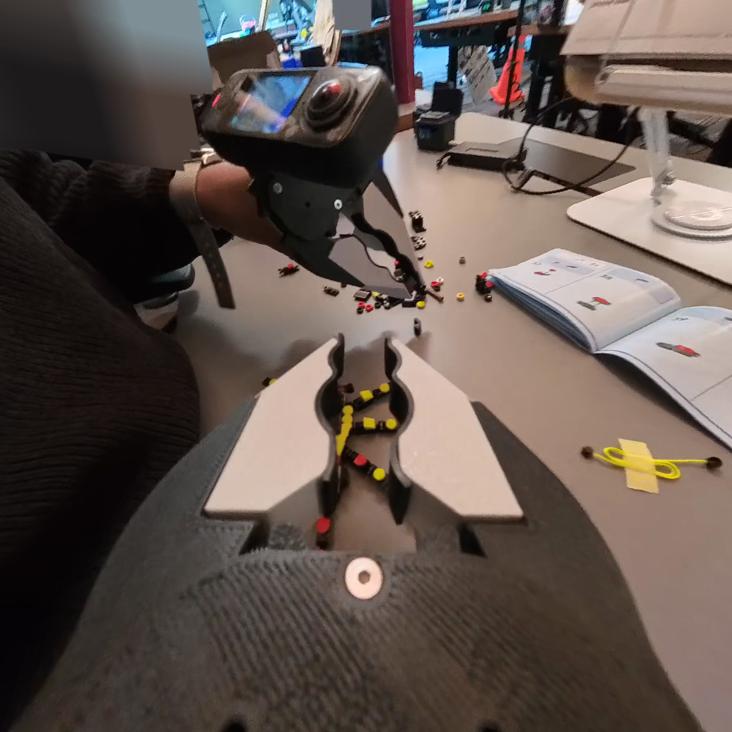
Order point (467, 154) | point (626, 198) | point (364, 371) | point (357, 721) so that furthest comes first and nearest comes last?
1. point (467, 154)
2. point (626, 198)
3. point (364, 371)
4. point (357, 721)

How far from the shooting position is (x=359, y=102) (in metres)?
0.121

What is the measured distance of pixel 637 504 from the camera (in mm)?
184

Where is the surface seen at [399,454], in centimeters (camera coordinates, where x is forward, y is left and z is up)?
(7.7, -0.8, -2.2)

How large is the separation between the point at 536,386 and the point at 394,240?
0.164 m

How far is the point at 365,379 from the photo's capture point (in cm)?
27.8

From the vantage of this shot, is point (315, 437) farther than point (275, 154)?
No

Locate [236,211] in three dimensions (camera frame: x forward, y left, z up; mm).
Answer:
(235, 99, 118)

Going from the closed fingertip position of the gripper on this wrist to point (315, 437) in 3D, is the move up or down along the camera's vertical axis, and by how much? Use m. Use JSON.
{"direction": "down", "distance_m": 0.033}

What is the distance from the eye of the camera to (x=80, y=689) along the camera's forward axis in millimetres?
42

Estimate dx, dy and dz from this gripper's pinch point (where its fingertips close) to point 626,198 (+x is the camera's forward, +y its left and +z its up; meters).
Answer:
(0.250, -0.342, 0.206)

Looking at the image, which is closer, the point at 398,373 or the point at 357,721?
the point at 357,721

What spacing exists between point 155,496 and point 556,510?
3.36 inches

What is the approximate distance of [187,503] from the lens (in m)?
0.065

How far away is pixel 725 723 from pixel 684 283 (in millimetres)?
323

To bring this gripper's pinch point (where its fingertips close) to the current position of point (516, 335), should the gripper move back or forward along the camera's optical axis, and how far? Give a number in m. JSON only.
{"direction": "forward", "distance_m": 0.132}

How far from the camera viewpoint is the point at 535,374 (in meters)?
0.254

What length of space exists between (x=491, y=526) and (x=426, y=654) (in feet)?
0.087

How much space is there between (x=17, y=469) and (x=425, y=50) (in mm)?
5185

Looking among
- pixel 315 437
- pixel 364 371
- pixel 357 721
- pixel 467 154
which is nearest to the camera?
pixel 357 721

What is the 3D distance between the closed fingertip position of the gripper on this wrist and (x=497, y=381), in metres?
0.153

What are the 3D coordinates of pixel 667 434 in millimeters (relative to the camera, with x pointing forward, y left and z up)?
(207, -204, -46)

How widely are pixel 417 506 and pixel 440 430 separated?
0.069ft

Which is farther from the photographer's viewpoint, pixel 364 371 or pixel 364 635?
pixel 364 371

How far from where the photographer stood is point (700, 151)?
1.824 metres

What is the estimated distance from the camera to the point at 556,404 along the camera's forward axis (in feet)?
0.768

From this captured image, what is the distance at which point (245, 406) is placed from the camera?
3.56 inches
